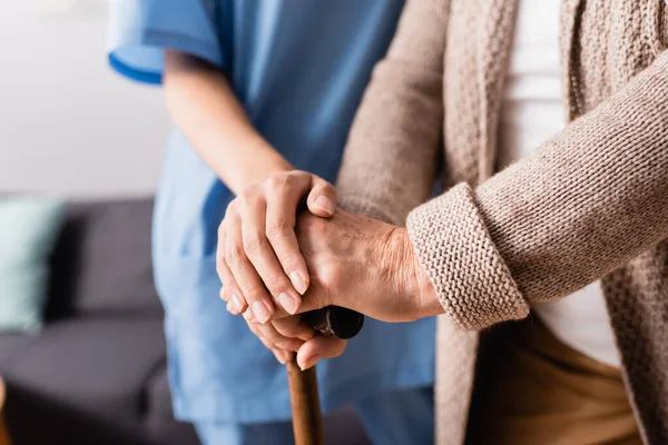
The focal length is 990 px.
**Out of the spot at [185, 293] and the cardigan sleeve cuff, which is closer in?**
The cardigan sleeve cuff

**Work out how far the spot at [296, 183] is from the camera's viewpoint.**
0.885 metres

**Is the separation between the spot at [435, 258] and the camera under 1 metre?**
Yes

